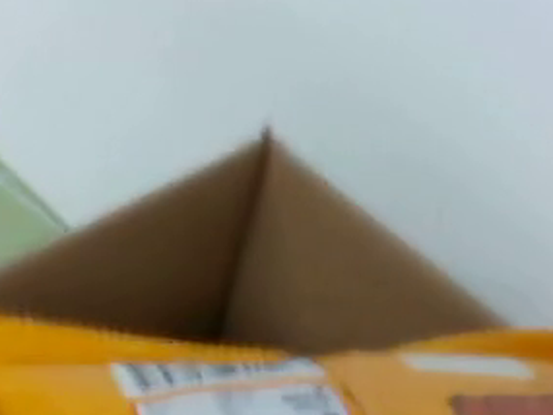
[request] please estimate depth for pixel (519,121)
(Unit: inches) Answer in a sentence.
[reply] Pixel (519,121) has a depth from the camera of 13.9 inches.
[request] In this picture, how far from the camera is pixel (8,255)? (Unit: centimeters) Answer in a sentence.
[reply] The distance between the lens and pixel (8,255) is 52.1 centimeters.
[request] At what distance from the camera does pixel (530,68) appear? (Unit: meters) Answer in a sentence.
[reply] The camera sees pixel (530,68) at a depth of 0.344 meters.
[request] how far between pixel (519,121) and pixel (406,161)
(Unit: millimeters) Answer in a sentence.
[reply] Going straight from pixel (519,121) to pixel (406,161) covers 49 millimeters.
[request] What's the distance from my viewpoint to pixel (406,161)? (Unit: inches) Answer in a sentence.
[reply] From where the picture was taken, pixel (406,161) is about 15.4 inches away.
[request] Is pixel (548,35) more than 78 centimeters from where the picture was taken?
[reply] no
